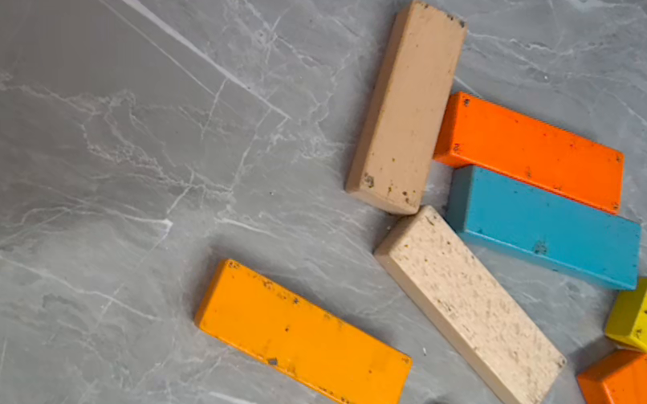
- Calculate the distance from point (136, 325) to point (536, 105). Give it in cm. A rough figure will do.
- ~22 cm
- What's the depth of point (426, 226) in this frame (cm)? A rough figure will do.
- Depth: 24 cm.
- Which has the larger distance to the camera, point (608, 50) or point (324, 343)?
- That's point (608, 50).
